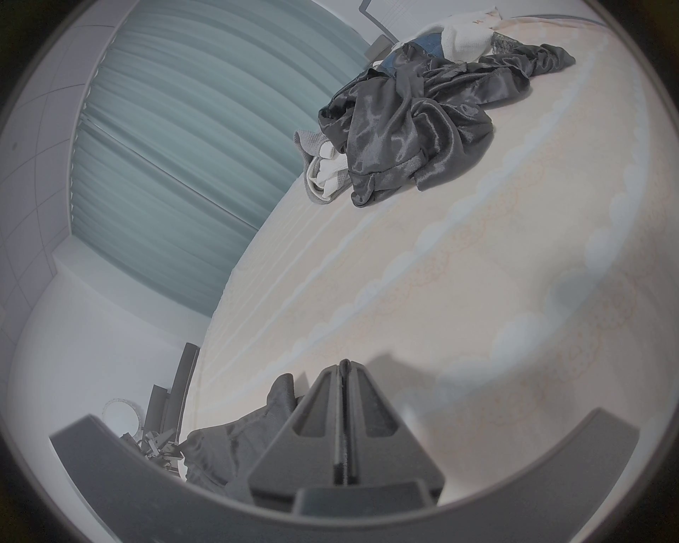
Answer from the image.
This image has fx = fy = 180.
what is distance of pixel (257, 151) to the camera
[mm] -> 1164
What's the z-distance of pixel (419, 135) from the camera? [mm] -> 120
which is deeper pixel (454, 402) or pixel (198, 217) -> pixel (198, 217)
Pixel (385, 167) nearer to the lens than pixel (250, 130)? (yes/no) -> Yes
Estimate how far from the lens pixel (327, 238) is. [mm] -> 230
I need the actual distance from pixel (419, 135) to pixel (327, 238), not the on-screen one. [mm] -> 153
